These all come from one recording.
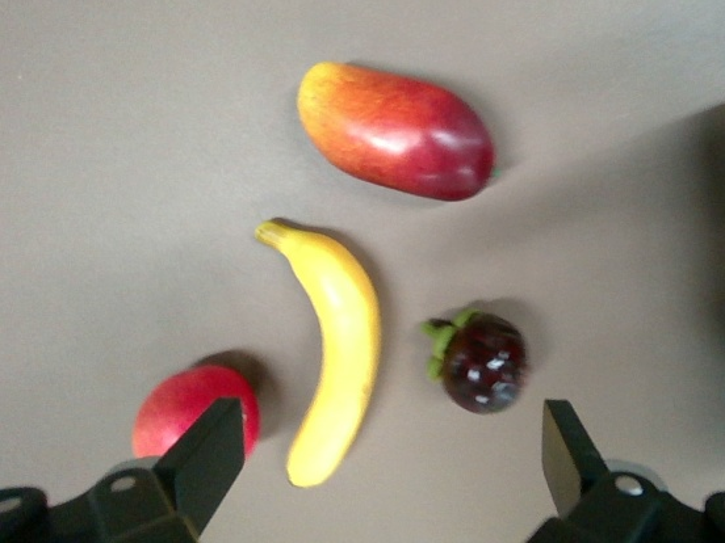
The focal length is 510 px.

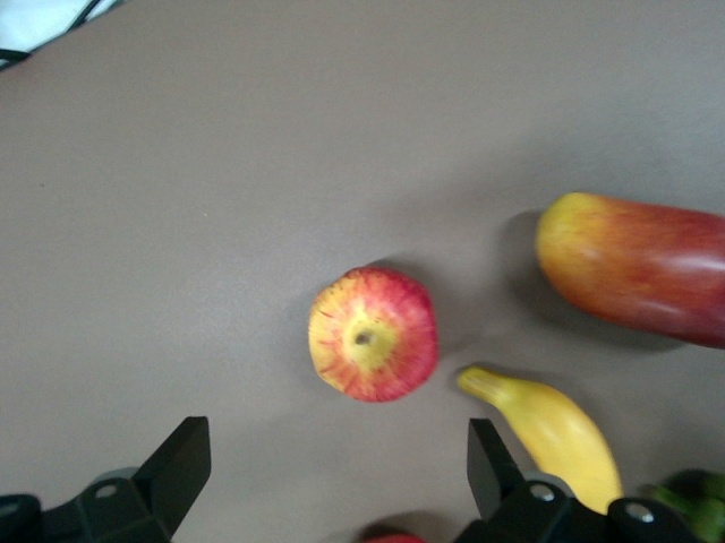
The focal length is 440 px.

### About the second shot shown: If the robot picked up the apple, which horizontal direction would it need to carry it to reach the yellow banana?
right

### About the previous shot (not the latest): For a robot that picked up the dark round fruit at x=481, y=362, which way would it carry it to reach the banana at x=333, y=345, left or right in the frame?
left

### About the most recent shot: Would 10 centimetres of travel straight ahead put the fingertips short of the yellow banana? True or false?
False.

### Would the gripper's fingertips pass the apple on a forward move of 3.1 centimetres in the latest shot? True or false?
False.

